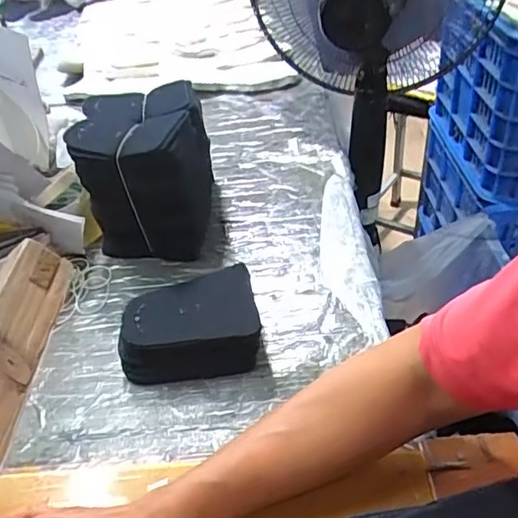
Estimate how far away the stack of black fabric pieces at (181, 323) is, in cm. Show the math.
Edges: (118, 349), (259, 314)
Real span ≈ 15.3 cm
Apparent span = √((259 - 118)² + (349 - 314)²) = 145 px
Focal length ≈ 540 px
Depth = focal length × real span / apparent span = 540 × 15.3 / 145 = 57.0 cm
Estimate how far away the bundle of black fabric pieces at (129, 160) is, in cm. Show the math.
Edges: (178, 80), (178, 261)
Real span ≈ 24.0 cm
Apparent span = 261 - 80 = 181 px
Depth = focal length × real span / apparent span = 540 × 24.0 / 181 = 71.6 cm
